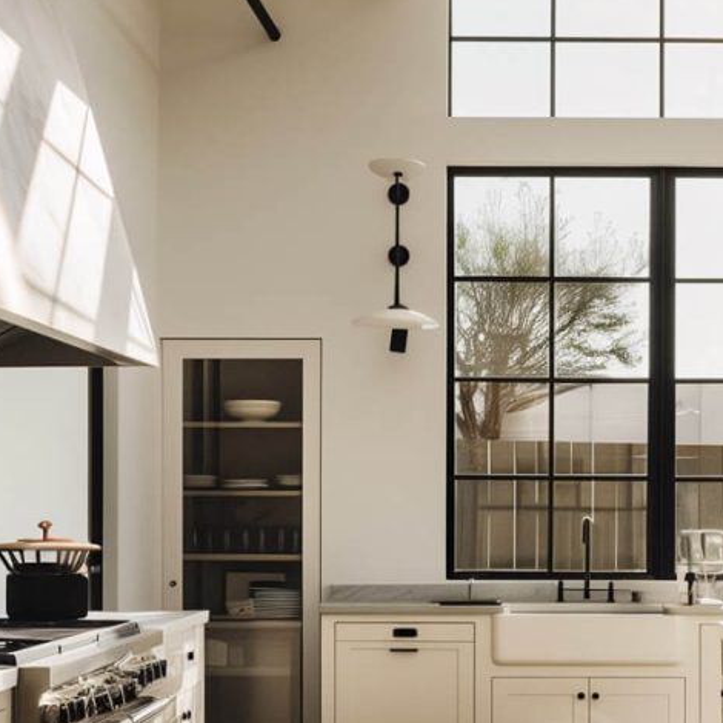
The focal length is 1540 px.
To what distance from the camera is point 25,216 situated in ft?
12.8

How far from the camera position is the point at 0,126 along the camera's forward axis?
3.87m

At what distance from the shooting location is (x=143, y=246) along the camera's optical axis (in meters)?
7.09

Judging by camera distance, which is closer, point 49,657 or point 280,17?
point 49,657

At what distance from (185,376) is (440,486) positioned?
130 centimetres

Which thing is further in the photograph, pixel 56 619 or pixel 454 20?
pixel 454 20

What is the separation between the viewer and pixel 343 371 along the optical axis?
23.7 ft

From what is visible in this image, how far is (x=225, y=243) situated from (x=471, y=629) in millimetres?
2168

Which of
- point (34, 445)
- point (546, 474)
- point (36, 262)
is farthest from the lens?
point (546, 474)

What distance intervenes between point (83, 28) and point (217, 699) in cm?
304

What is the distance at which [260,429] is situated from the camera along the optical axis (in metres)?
7.27

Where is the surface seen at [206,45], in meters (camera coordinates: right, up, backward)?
(-0.72, 1.48, -7.41)

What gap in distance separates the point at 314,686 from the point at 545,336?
194cm

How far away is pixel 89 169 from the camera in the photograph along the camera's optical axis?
4703mm

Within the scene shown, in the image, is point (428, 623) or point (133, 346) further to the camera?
point (428, 623)

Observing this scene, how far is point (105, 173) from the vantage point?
484cm

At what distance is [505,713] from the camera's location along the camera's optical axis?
649cm

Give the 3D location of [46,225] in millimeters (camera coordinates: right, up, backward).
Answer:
(-808, 350, -4102)

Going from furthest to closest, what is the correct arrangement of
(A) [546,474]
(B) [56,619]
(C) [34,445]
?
(A) [546,474]
(C) [34,445]
(B) [56,619]

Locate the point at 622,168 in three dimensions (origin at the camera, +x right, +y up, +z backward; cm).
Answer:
(122, 90, -715)

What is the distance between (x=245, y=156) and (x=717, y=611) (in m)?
3.02

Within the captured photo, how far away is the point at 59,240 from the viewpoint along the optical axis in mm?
4216

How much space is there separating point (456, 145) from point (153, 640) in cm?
310
